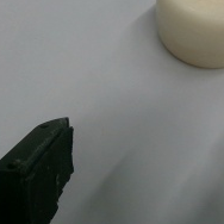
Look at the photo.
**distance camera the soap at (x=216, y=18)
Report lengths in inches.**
Looks like 4.7 in.

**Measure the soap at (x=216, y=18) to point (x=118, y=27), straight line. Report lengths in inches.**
About 3.0 in, straight-line.

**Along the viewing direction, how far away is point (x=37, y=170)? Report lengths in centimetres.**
The depth is 7.1 cm.

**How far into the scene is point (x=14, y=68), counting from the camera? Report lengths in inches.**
6.8 in from the camera.

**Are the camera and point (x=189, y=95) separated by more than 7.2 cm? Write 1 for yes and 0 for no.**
1

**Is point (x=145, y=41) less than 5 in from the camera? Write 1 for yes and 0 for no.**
0

